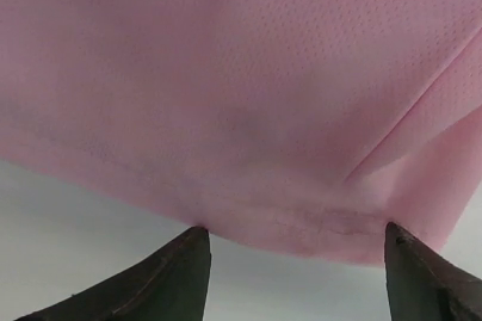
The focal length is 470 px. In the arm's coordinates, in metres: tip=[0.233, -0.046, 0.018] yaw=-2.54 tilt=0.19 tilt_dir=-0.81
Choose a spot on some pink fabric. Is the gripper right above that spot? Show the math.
Pink fabric: at (290, 71)
Where the gripper would land: (296, 227)
Gap right in the image ≈ -0.001 m
Gap up in the image ≈ 0.057 m
Image right, in the arm's axes = (cos(yaw), sin(yaw)) = (cos(-2.54), sin(-2.54)) = (-0.824, -0.566)
Image up, in the arm's axes = (-sin(yaw), cos(yaw)) = (0.566, -0.824)
Move = gap right × image right + gap up × image up = -0.001 × (-0.824, -0.566) + 0.057 × (0.566, -0.824) = (0.033, -0.046) m
Goal = tip + move = (0.233, -0.046) + (0.033, -0.046) = (0.266, -0.092) m
Length of the move = √(0.033² + (-0.046)²) = 0.057 m
Lined up (within 0.02 m)? 0.057 ≥ 0.02, so no
